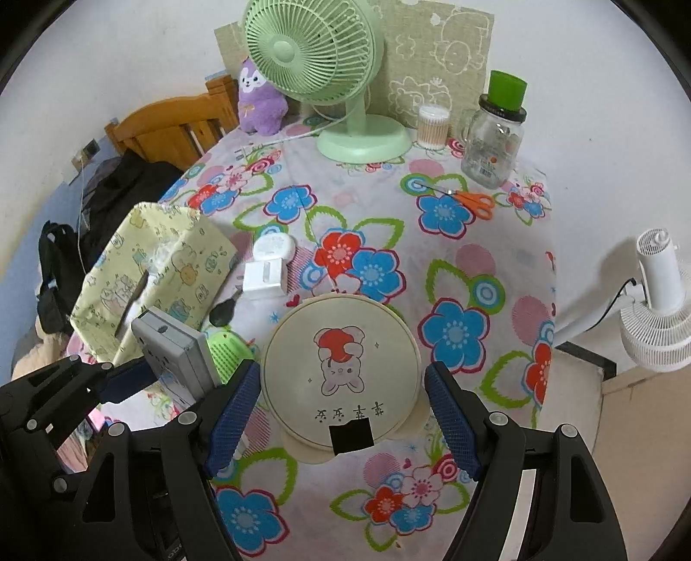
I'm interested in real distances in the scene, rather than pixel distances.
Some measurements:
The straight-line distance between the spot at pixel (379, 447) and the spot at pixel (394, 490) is 0.047 m.
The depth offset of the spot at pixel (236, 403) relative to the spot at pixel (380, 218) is -0.254 m.
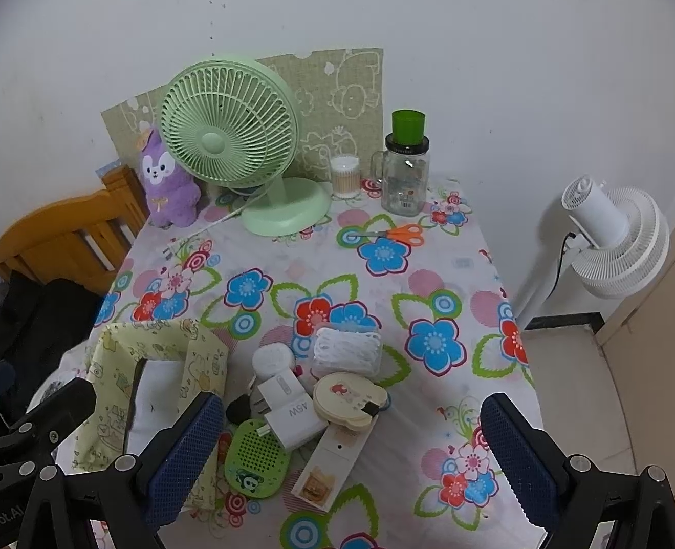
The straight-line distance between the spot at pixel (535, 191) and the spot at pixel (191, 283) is 0.790 m.
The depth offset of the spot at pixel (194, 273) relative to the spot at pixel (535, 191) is -0.140 m.
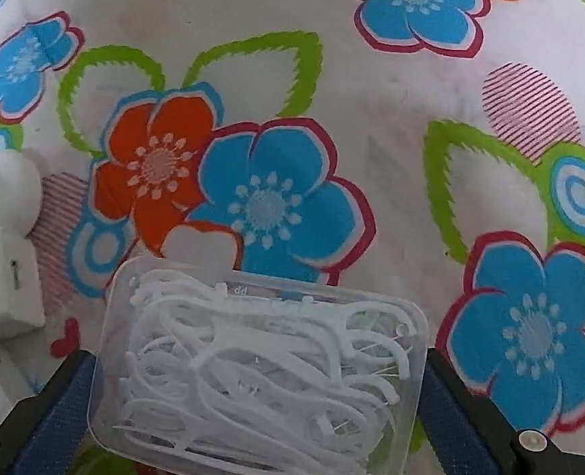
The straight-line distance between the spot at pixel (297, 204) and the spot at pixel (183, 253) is 0.046 m.
